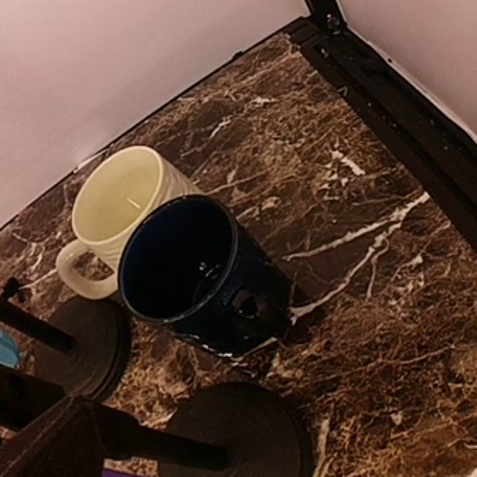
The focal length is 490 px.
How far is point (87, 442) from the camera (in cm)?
8.7
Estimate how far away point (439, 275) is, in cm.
30.7
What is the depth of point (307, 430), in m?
0.278
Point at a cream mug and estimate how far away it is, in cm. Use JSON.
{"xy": [135, 181], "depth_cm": 38.3}
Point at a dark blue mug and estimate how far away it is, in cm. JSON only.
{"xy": [194, 273], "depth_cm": 34.6}
